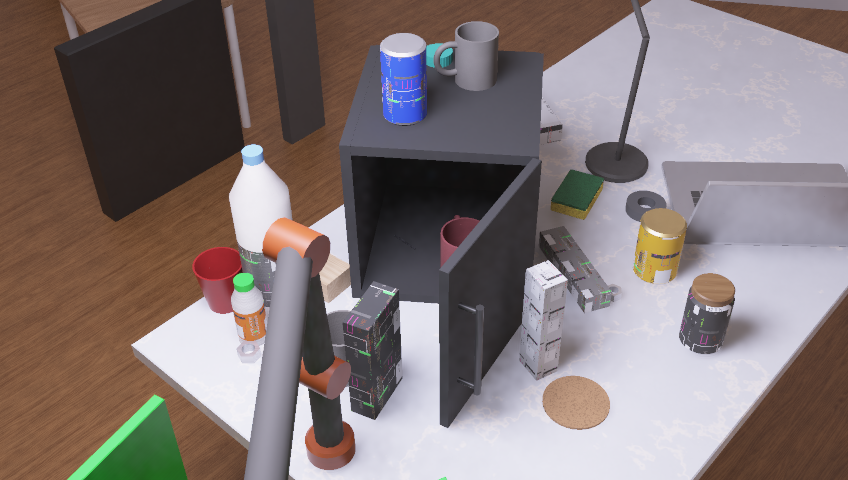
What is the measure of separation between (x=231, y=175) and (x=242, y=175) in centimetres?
158.3

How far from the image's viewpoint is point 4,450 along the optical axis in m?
2.167

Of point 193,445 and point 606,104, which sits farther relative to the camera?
point 193,445

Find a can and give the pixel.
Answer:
(404, 78)

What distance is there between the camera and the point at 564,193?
1753mm

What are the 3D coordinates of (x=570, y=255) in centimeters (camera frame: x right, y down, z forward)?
(24.6, 2.6, 161.3)

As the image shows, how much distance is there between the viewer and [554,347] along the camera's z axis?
4.665ft

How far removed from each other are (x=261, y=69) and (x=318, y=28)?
0.343 m

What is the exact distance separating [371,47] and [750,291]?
0.748 m

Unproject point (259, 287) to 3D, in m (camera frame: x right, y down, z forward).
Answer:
(-0.256, 0.074, 1.497)

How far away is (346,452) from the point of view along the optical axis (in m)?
1.320

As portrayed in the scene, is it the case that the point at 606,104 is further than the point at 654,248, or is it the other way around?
the point at 606,104

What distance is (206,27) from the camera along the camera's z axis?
2.711 meters

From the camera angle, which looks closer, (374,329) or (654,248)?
(374,329)

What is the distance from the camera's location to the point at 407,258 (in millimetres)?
1640

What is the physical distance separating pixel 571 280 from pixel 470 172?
0.306 metres

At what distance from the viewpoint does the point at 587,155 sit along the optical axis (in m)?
1.859

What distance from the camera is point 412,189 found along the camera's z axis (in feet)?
5.856
